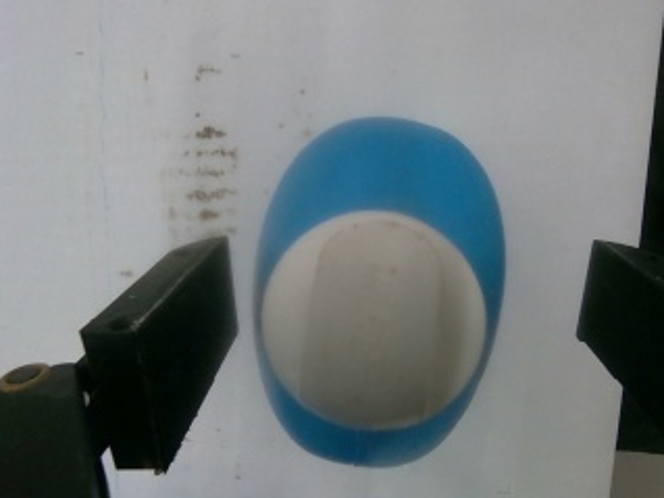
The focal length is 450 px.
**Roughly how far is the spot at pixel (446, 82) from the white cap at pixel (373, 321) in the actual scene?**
Around 21.4 cm.

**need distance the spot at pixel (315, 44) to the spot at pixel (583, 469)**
Around 28.5 cm.

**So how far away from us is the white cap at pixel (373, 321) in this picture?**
Around 5.5 cm.

